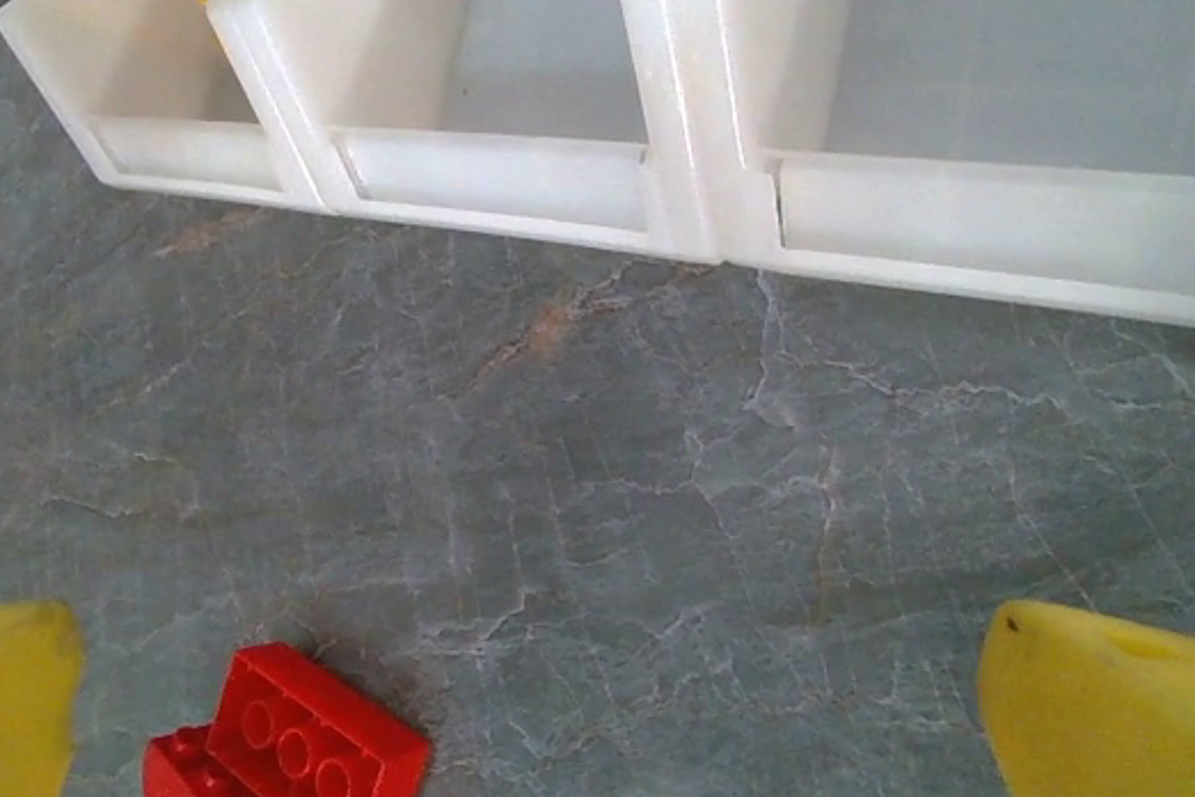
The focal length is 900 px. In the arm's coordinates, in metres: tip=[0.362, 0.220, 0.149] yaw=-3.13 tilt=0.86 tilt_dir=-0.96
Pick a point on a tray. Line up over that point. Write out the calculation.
Tray: pixel (692, 67)
Spot straight below the gripper: (851, 575)
Offset right in the image ≈ -0.004 m
Offset up in the image ≈ 0.094 m
Image right, in the arm's axes = (cos(yaw), sin(yaw)) = (cos(-3.13), sin(-3.13)) = (-1.000, -0.012)
Image up, in the arm's axes = (-sin(yaw), cos(yaw)) = (0.012, -1.000)
Move = offset right × image right + offset up × image up = -0.004 × (-1.000, -0.012) + 0.094 × (0.012, -1.000) = (0.005, -0.094) m
Goal = tip + move = (0.362, 0.220) + (0.005, -0.094) = (0.367, 0.126) m
Distance to move = √(0.005² + (-0.094)²) = 0.094 m
Already lined up (within 0.02 m)? 0.094 ≥ 0.02, so no
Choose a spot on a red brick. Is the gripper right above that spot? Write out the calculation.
Red brick: pixel (287, 770)
Spot straight below the gripper: (851, 575)
Offset right in the image ≈ -0.152 m
Offset up in the image ≈ -0.057 m
Image right, in the arm's axes = (cos(yaw), sin(yaw)) = (cos(-3.13), sin(-3.13)) = (-1.000, -0.012)
Image up, in the arm's axes = (-sin(yaw), cos(yaw)) = (0.012, -1.000)
Move = offset right × image right + offset up × image up = -0.152 × (-1.000, -0.012) + (-0.057) × (0.012, -1.000) = (0.151, 0.059) m
Goal = tip + move = (0.362, 0.220) + (0.151, 0.059) = (0.513, 0.279) m
Distance to move = √(0.151² + 0.059²) = 0.162 m
Lined up (within 0.02 m)? 0.162 ≥ 0.02, so no
